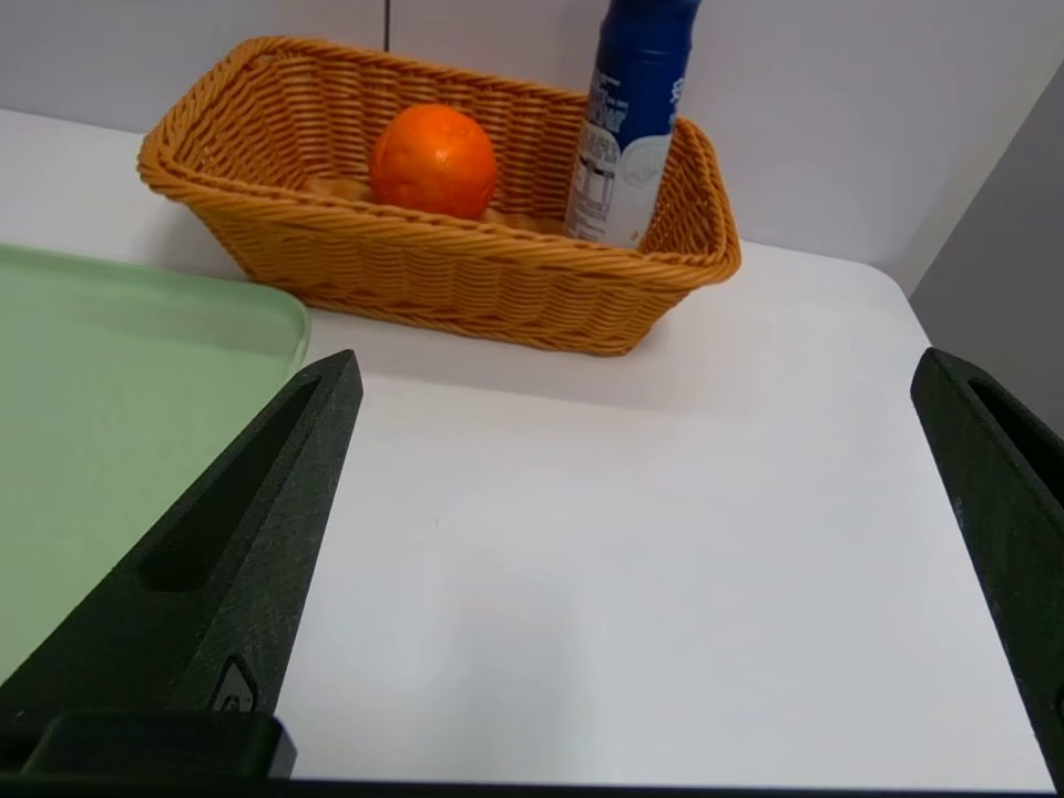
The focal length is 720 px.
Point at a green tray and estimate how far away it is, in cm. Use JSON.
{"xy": [65, 375], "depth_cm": 33.4}
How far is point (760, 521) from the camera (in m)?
0.36
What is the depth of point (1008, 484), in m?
0.09
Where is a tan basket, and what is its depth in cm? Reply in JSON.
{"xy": [258, 145], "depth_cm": 42.4}
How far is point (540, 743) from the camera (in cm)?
26.1
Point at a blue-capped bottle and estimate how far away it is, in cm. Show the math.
Location: (642, 57)
Opposite edges: (587, 110), (672, 126)
Size in the image = √((672 − 587)² + (126 − 110)²) = 86 px
Actual size ≈ 4.5 cm
Depth = focal length × actual size ÷ size in the image = 720 × 4.5 ÷ 86 = 37.7 cm
